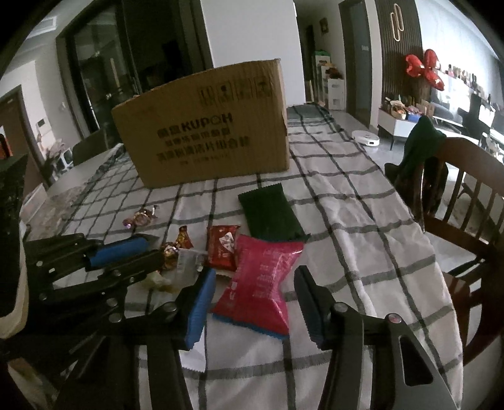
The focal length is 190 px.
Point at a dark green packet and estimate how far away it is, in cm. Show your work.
Position in the image: (272, 221)
Edges: (248, 226), (292, 211)
Apparent size = √((292 − 248)² + (226 − 211)²) = 46 px
True size ≈ 4.6 cm
Depth = focal length × true size ÷ apparent size = 190 × 4.6 ÷ 46 = 19.0 cm
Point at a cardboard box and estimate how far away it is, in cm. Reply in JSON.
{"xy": [216, 123], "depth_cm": 20.6}
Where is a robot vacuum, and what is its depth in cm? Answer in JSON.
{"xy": [368, 138], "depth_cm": 187.4}
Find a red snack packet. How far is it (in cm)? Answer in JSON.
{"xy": [252, 302], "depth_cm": 12.1}
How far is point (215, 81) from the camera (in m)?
0.168
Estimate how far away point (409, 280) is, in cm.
12.0
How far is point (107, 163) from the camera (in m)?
0.471
